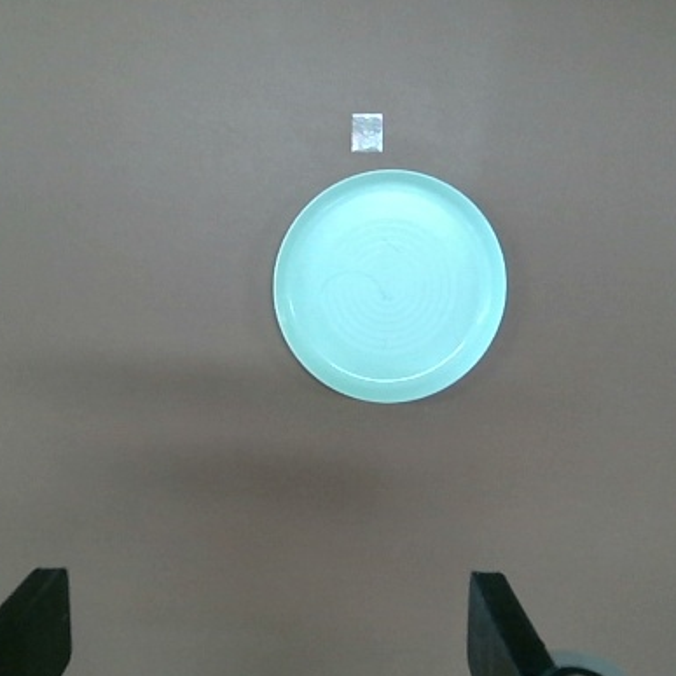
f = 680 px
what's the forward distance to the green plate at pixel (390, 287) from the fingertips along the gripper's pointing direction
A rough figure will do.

Estimated 38 centimetres.

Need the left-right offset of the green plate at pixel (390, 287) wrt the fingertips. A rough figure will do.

Just about 7 centimetres right.

